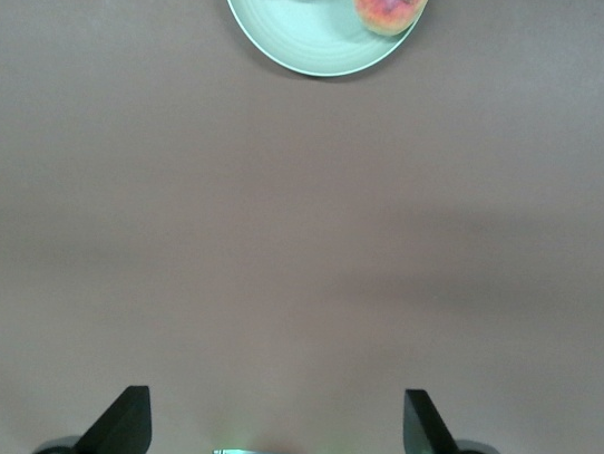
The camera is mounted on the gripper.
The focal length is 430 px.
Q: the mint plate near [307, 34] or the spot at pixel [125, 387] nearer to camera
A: the mint plate near [307, 34]
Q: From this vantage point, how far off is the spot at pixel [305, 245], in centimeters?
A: ~56.8 centimeters
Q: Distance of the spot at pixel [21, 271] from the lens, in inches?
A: ~22.9 inches
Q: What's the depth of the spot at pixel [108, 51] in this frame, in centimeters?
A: ~50.3 centimeters
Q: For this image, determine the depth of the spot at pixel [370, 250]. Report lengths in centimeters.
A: ~56.9 centimeters
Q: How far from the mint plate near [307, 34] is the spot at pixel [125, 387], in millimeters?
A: ~549 millimeters
